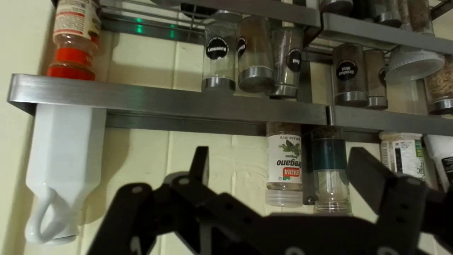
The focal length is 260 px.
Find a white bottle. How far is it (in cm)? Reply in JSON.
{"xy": [63, 171], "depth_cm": 23.8}
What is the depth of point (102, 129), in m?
0.278
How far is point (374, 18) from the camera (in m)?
0.402
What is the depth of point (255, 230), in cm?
7.9
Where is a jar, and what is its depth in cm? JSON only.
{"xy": [255, 78], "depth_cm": 31.2}
